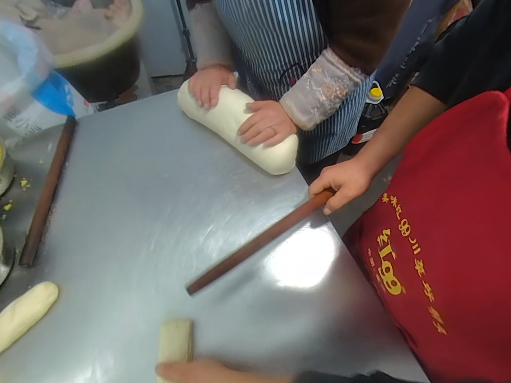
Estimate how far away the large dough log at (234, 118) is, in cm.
61.0
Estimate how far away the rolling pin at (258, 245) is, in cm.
40.3
